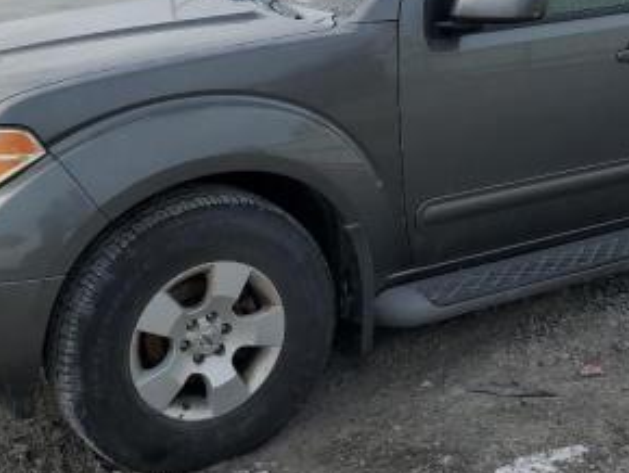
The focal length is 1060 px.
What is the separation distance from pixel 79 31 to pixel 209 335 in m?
0.99

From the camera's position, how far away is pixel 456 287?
3567 millimetres

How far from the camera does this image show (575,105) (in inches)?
143

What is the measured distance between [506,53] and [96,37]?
1.31m

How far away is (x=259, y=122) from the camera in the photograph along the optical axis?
307cm

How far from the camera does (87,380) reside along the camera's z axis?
2964mm

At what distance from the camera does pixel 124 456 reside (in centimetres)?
310

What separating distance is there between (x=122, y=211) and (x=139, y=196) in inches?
2.4

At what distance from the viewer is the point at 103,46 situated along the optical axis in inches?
121

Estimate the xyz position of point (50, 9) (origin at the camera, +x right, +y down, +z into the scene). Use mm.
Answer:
(-864, -747, 3512)

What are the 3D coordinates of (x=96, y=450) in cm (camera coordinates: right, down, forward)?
(-61, 59, 310)

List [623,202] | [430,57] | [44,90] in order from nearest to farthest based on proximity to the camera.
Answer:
[44,90] → [430,57] → [623,202]

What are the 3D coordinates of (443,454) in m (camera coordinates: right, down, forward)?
(0.39, 0.65, 3.26)

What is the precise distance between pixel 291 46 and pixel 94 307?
3.06 ft

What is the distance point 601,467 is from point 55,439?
168 centimetres

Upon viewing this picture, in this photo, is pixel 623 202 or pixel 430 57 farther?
pixel 623 202

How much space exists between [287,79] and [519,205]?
103 cm

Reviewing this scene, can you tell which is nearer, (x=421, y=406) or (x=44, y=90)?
(x=44, y=90)

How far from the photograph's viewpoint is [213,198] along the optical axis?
307 centimetres

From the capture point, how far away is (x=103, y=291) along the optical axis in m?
2.91

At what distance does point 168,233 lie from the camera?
2.96 meters

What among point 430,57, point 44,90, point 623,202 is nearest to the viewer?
point 44,90
